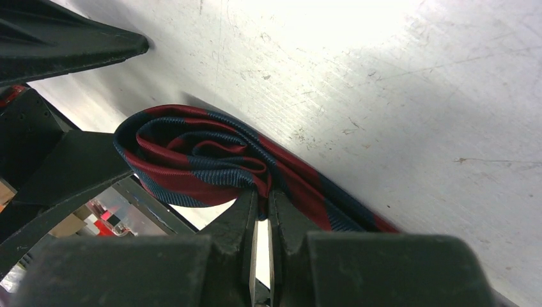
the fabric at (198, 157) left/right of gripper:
left
